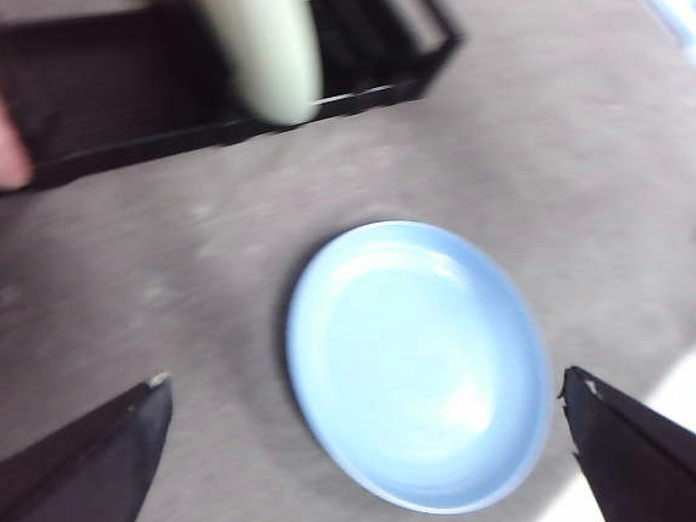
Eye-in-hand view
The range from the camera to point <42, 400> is 304 millimetres.
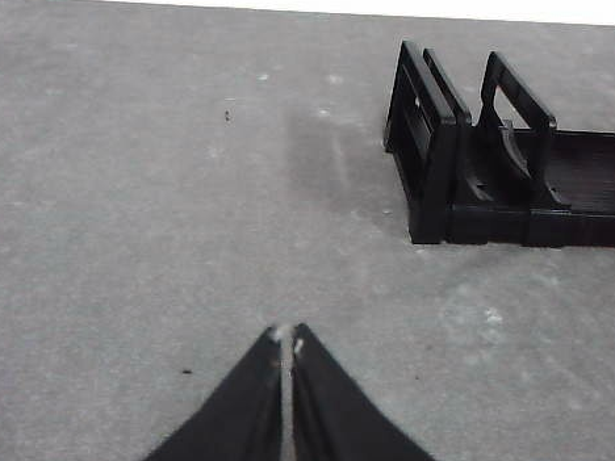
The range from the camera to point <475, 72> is 569 millimetres.
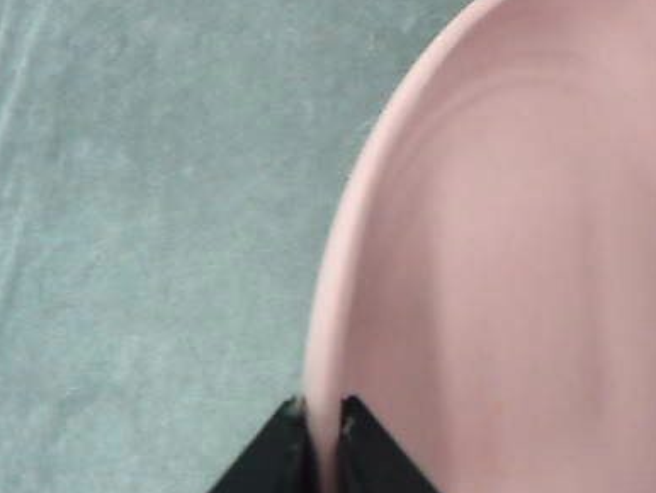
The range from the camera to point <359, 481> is 95 millimetres.
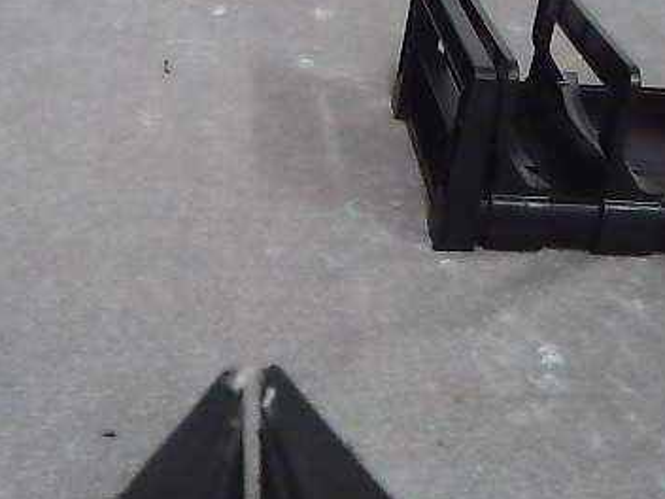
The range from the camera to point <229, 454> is 98 millimetres.
